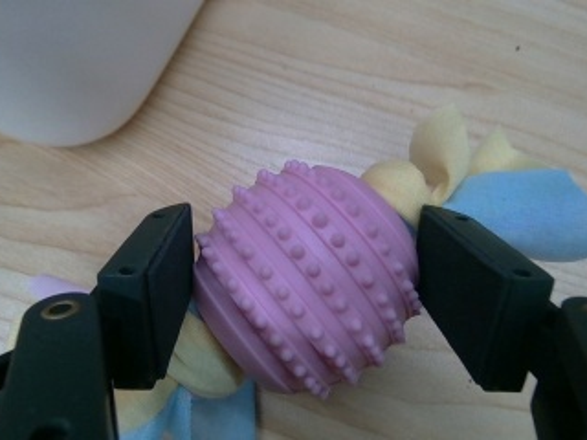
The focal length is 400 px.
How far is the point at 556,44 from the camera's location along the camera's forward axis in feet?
0.551

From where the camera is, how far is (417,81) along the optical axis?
0.161 meters

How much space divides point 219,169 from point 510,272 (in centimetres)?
10.4

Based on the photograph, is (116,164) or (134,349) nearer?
(134,349)

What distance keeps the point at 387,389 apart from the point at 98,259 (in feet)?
0.351

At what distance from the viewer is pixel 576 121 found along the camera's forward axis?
0.520 ft

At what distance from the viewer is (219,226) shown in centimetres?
8.9

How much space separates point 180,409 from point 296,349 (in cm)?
3.5

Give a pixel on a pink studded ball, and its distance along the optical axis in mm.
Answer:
(301,275), 82 mm

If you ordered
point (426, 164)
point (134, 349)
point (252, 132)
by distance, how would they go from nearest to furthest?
point (134, 349) → point (426, 164) → point (252, 132)

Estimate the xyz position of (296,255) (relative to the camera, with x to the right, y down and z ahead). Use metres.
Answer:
(0.000, 0.007, 0.082)

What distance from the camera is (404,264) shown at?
0.301 feet

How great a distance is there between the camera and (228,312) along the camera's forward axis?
8.6 cm

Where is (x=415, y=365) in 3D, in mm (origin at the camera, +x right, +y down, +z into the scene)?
(39, 47, 131)

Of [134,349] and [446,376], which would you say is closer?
[134,349]

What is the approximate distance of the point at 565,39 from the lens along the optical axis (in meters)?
0.169

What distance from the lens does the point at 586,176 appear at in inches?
5.99

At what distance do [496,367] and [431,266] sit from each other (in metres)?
0.025
